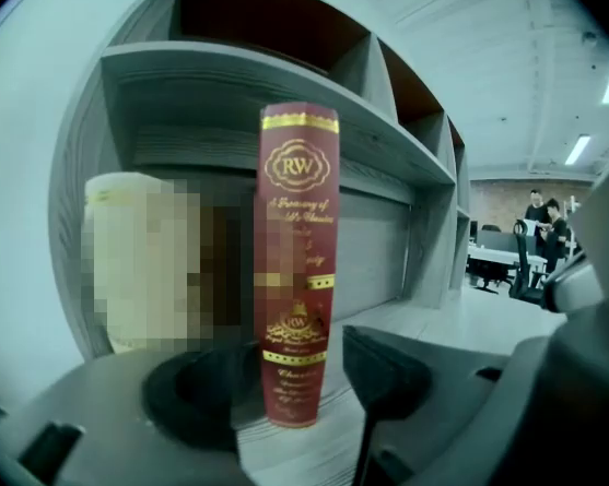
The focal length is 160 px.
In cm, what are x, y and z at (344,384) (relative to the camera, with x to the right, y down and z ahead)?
(5.5, 18.9, 17.5)

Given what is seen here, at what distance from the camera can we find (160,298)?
0.073 metres

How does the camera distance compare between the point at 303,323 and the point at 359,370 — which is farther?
the point at 303,323

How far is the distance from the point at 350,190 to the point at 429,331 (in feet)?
1.125

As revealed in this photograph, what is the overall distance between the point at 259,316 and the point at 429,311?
46.4cm

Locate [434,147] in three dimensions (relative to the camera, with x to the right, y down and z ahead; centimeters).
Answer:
(35.9, -26.4, 35.4)

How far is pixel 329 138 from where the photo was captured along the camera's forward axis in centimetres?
9.0

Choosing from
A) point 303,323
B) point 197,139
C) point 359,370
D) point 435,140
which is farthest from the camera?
point 435,140

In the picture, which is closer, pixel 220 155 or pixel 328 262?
pixel 328 262

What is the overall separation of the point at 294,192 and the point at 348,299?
1.087 ft

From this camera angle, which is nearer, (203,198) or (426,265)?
(203,198)

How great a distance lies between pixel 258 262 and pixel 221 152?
169 mm

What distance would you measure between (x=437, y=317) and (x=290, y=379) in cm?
42.6

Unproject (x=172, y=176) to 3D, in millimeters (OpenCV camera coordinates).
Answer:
(-165, -86, 166)

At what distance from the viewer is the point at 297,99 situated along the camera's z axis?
0.135 metres

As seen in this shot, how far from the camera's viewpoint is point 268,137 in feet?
0.281

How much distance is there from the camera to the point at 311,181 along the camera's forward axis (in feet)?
0.284

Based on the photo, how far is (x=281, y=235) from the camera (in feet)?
0.338

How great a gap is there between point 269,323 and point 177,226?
0.087m

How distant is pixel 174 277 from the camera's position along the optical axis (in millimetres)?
88

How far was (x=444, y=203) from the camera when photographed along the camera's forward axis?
0.353 metres

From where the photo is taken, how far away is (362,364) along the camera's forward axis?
0.218ft

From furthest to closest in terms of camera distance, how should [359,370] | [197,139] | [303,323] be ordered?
[197,139]
[303,323]
[359,370]
